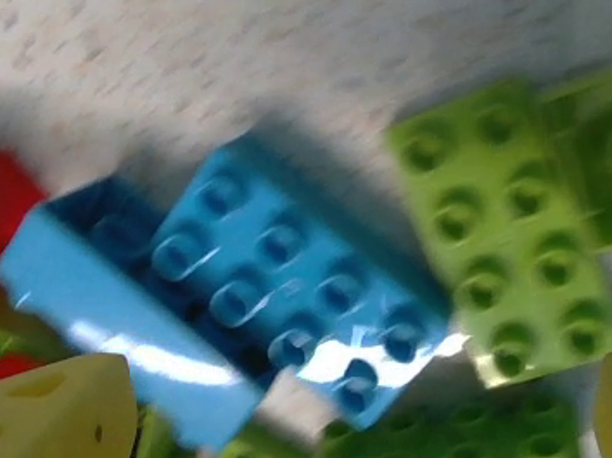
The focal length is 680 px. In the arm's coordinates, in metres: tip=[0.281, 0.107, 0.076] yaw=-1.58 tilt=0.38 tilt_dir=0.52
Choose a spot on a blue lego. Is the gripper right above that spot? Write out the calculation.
Blue lego: at (284, 292)
Where the gripper would land: (413, 257)
Gap right in the picture ≈ -0.027 m
Gap up in the picture ≈ -0.006 m
Picture right, in the arm's axes = (cos(yaw), sin(yaw)) = (cos(-1.58), sin(-1.58)) = (-0.009, -1.000)
Picture up, in the arm's axes = (-sin(yaw), cos(yaw)) = (1.000, -0.009)
Move = gap right × picture right + gap up × picture up = -0.027 × (-0.009, -1.000) + (-0.006) × (1.000, -0.009) = (-0.006, 0.027) m
New position = tip + move = (0.281, 0.107) + (-0.006, 0.027) = (0.275, 0.134) m
Distance to move = √((-0.006)² + 0.027²) = 0.028 m
Lined up (within 0.02 m)? 0.028 ≥ 0.02, so no
